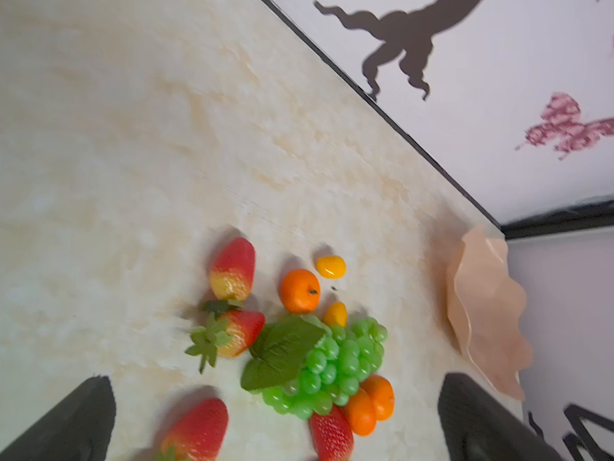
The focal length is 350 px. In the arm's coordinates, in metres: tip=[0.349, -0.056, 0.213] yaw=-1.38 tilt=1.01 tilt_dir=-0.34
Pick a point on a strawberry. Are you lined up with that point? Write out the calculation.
Strawberry: pixel (191, 445)
Spot straight below the gripper: (91, 361)
Gap right in the image ≈ 0.065 m
Gap up in the image ≈ -0.050 m
Image right, in the arm's axes = (cos(yaw), sin(yaw)) = (cos(-1.38), sin(-1.38)) = (0.190, -0.982)
Image up, in the arm's axes = (-sin(yaw), cos(yaw)) = (0.982, 0.190)
Move = gap right × image right + gap up × image up = 0.065 × (0.190, -0.982) + (-0.050) × (0.982, 0.190) = (-0.037, -0.073) m
Target = tip + move = (0.349, -0.056) + (-0.037, -0.073) = (0.312, -0.129) m
Distance to move = √((-0.037)² + (-0.073)²) = 0.082 m
Lined up (within 0.02 m)? 0.082 ≥ 0.02, so no
